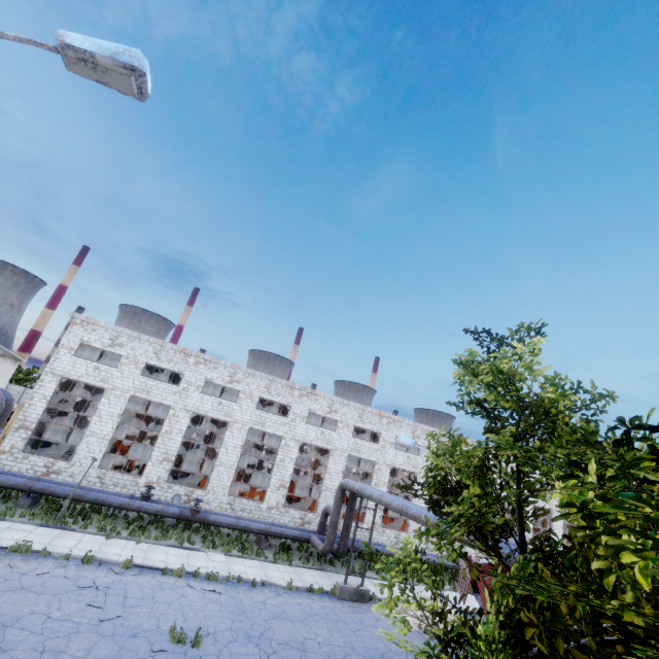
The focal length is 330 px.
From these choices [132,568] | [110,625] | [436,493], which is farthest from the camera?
[132,568]

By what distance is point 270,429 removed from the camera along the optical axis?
89.1 feet

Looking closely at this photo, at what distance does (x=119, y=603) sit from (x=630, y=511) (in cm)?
1576

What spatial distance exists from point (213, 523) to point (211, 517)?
1.24 feet

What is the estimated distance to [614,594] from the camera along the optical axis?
330cm

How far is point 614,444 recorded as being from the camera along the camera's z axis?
3.54m

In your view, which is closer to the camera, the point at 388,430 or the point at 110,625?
the point at 110,625

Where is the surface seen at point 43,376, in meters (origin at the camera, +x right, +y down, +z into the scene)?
(-19.55, 3.21, 22.55)

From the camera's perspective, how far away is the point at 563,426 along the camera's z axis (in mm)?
5637

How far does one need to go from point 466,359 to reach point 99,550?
18.3 meters

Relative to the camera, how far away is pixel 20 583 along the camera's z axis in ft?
36.8

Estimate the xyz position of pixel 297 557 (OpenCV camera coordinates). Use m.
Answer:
(-2.08, 14.64, 21.16)

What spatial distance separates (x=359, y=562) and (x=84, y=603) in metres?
16.9

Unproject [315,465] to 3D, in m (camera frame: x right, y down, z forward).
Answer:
(-1.90, 18.67, 45.09)

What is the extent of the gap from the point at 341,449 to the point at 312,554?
855cm

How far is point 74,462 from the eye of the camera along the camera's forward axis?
72.3 feet

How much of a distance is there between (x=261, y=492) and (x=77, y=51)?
30.4 metres

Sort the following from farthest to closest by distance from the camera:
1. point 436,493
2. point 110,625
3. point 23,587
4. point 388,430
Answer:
1. point 388,430
2. point 23,587
3. point 110,625
4. point 436,493

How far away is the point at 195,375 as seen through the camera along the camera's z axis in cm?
2606

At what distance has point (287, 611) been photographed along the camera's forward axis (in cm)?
1415

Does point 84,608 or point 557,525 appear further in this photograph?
point 557,525

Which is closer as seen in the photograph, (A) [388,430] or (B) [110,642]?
(B) [110,642]

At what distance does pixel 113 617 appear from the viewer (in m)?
10.7
